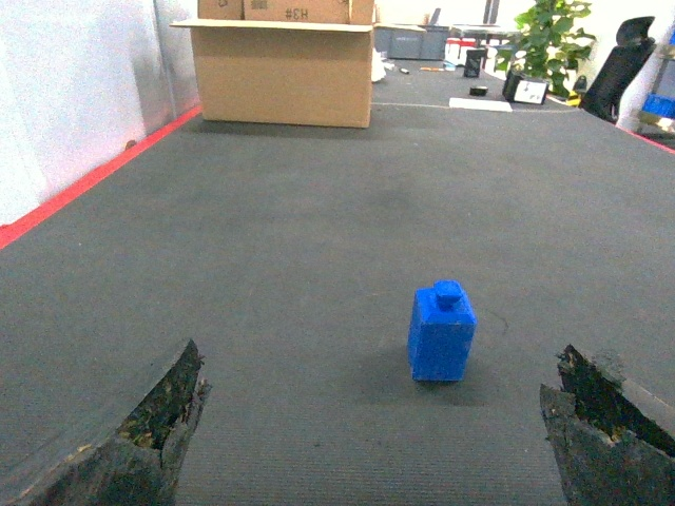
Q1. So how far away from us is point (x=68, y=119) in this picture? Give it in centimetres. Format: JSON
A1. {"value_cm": 76.3}

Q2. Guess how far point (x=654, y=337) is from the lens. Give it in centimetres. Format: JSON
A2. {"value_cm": 44.5}

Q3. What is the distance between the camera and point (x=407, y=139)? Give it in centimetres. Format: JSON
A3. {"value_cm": 107.5}

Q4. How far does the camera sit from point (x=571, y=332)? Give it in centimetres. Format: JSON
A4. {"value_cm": 44.7}

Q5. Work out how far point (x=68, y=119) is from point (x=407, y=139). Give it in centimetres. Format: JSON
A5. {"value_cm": 72.7}

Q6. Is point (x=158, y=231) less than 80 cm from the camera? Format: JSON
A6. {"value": true}

